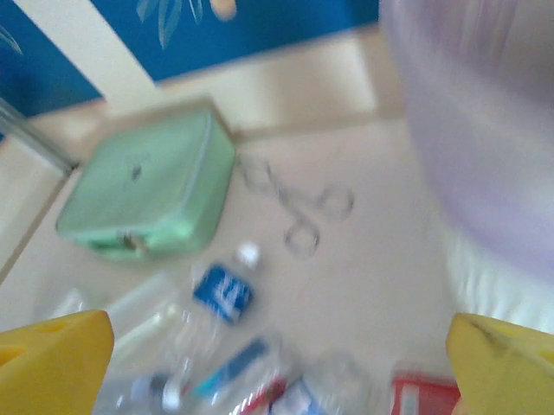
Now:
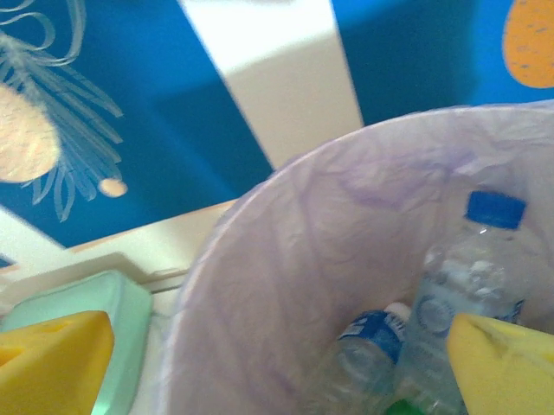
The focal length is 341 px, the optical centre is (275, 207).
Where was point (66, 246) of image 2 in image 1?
[155, 79]
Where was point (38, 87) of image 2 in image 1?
out of view
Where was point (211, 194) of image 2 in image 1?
[326, 19]
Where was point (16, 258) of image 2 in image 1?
[107, 89]
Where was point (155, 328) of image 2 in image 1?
[237, 172]
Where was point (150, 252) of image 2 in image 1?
[239, 97]
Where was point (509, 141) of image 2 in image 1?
out of view
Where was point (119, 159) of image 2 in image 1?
out of view
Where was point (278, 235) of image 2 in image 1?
out of view
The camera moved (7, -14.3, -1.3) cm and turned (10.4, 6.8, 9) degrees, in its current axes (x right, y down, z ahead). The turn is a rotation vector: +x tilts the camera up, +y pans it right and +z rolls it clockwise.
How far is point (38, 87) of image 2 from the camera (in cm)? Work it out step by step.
Same point in image 1: out of view, so can't triangulate
Estimated depth ≈ 36.4 cm
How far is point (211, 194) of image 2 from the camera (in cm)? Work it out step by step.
Same point in image 1: (326, 19)
Lens distortion: small
Without the rotation = (326, 19) rotated by (-10.4, -6.8, -9) degrees = (260, 92)
Shift in y = 92 - 194 = -102 px
Pixels from centre = 92 - 207 = -115 px
Depth = (focal length * move down - pixels from centre * move ahead) / shift = (341 * (-14.3) - (-115) * (-1.3)) / (-102) = (-4876.3 - 149.5) / (-102) = -5025.8 / (-102) = 49.3 cm
